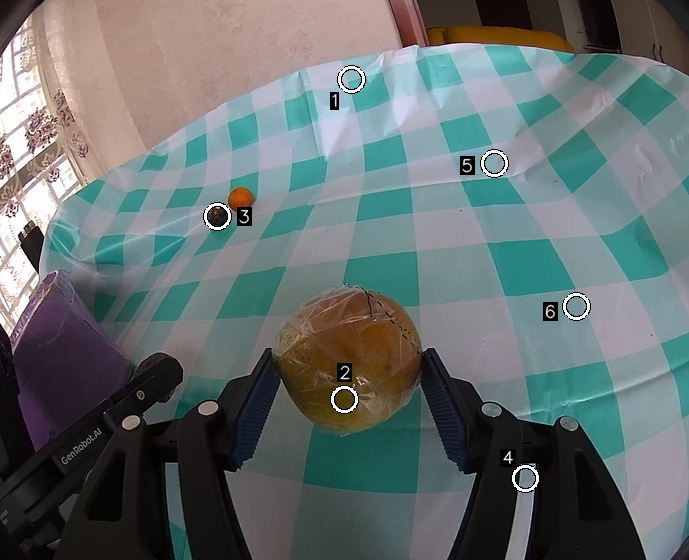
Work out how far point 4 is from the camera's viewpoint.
86 millimetres
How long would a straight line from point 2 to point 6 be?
157 millimetres
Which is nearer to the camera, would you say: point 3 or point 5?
point 5
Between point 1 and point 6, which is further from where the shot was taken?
point 1
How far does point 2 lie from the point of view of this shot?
95 millimetres
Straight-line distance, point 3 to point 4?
439 millimetres
